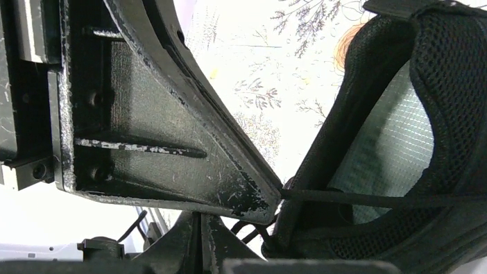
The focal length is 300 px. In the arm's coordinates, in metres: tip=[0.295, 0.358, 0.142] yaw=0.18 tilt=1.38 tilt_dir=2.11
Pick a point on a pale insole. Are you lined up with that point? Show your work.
Pale insole: at (384, 159)
Spot straight below the gripper: (200, 206)
Offset right in the picture ≈ 0.048 m
Offset up in the picture ≈ 0.023 m
Picture right, in the arm's axes = (cos(yaw), sin(yaw)) = (cos(0.18), sin(0.18)) = (0.984, 0.179)
Picture up, in the arm's axes = (-sin(yaw), cos(yaw)) = (-0.179, 0.984)
Move = offset right × picture right + offset up × picture up = 0.048 × (0.984, 0.179) + 0.023 × (-0.179, 0.984) = (0.043, 0.031) m
Goal = tip + move = (0.295, 0.358) + (0.043, 0.031) = (0.338, 0.389) m
Distance to move = √(0.043² + 0.031²) = 0.053 m
Lined up (within 0.02 m)? 0.053 ≥ 0.02, so no
